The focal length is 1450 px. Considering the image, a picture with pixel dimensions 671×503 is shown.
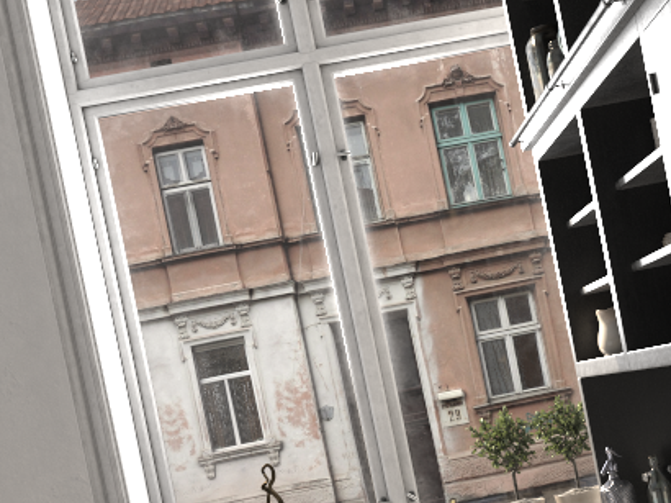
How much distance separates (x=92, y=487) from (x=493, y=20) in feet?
7.44

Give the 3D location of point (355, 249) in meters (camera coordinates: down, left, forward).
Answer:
(0.00, -0.08, 5.46)

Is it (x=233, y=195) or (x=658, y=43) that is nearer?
(x=658, y=43)

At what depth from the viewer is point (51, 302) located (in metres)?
4.97

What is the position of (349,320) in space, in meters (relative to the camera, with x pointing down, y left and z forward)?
(0.26, -0.05, 5.45)

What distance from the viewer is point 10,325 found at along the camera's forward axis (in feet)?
16.3

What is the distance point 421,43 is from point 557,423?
151 centimetres

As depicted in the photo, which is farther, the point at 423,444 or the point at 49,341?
the point at 423,444

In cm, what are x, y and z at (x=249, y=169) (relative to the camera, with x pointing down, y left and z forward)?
(-30, 31, 553)

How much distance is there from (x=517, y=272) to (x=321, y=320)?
76 cm

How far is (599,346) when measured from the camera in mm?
4439

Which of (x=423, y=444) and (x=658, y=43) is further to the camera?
(x=423, y=444)

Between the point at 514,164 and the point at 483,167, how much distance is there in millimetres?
119

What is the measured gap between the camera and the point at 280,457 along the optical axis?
5.41 meters

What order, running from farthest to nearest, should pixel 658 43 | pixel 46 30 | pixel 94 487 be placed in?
pixel 46 30
pixel 94 487
pixel 658 43

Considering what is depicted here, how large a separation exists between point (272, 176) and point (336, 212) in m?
0.28

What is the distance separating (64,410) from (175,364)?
622mm

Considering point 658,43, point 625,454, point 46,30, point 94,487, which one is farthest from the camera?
point 46,30

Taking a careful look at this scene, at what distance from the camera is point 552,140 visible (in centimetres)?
430

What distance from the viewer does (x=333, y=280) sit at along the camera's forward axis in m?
5.47

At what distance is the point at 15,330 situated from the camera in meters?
4.95

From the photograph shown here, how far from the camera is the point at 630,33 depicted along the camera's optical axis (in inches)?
124

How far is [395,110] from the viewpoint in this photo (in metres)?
5.56
